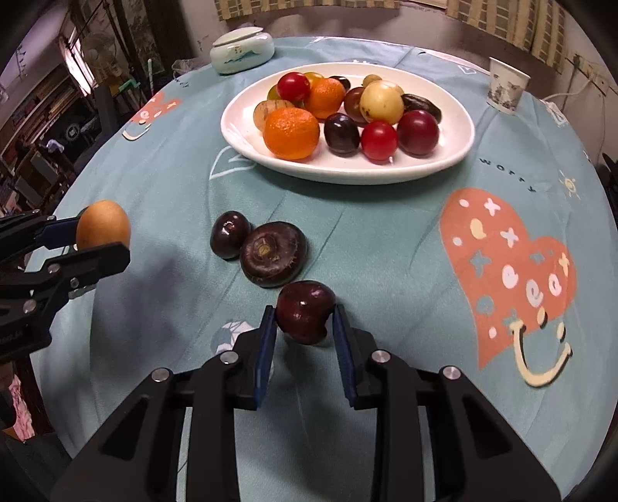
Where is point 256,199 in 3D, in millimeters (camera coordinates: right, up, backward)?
(-39, 42, -181)

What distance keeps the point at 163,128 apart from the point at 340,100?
0.276 meters

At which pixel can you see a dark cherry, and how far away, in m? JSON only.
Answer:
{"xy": [305, 311], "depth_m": 0.107}

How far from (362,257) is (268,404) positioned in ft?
0.354

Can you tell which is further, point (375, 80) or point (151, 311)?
point (375, 80)

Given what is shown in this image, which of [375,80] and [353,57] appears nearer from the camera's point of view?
[375,80]

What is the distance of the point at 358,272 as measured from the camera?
14.5 centimetres

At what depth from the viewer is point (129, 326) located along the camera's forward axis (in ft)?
0.475

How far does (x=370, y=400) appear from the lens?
2.57 inches

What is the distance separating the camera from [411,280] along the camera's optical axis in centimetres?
13.7

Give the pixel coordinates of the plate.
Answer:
[444,155]

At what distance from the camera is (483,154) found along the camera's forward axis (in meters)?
0.182

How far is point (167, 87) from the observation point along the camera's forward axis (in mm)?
359

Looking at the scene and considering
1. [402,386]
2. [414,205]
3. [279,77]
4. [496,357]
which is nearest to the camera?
[402,386]

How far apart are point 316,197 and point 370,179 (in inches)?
1.83

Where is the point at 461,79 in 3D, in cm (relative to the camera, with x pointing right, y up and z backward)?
(27.1, 30.3, -26.2)

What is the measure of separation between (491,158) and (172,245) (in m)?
0.319

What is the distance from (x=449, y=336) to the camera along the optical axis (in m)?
0.118

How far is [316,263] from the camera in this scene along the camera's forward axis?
15.1 centimetres
